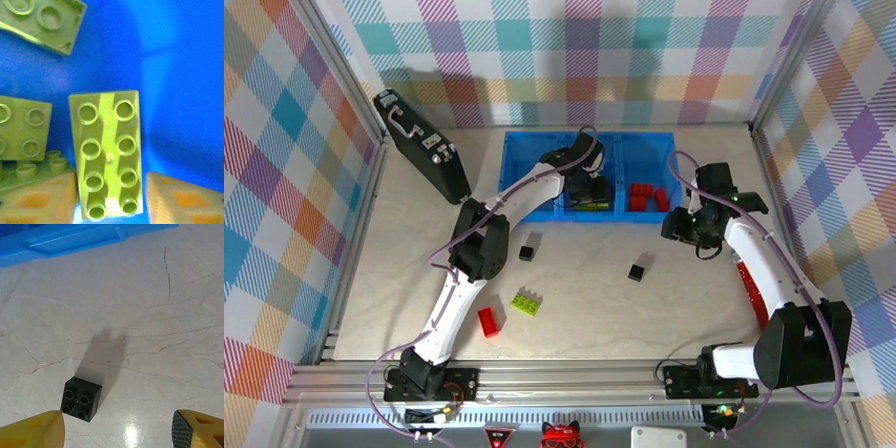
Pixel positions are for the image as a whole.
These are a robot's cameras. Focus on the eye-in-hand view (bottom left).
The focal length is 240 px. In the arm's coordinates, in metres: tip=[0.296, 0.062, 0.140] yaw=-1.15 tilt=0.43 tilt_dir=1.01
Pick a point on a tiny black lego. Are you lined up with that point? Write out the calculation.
Tiny black lego: at (82, 398)
Going straight down, the gripper lands at: (152, 356)
Offset right in the picture ≈ -0.064 m
Offset up in the picture ≈ -0.038 m
Picture right, in the arm's axes = (cos(yaw), sin(yaw)) = (cos(-1.15), sin(-1.15)) = (0.408, -0.913)
Picture up, in the arm's axes = (-sin(yaw), cos(yaw)) = (0.913, 0.408)
Move = offset right × picture right + offset up × picture up = -0.064 × (0.408, -0.913) + (-0.038) × (0.913, 0.408) = (-0.061, 0.043) m
Target = tip + move = (0.296, 0.062) + (-0.061, 0.043) = (0.235, 0.105) m
Length of the move = √((-0.061)² + 0.043²) = 0.075 m
Lined up (within 0.02 m)? 0.075 ≥ 0.02, so no
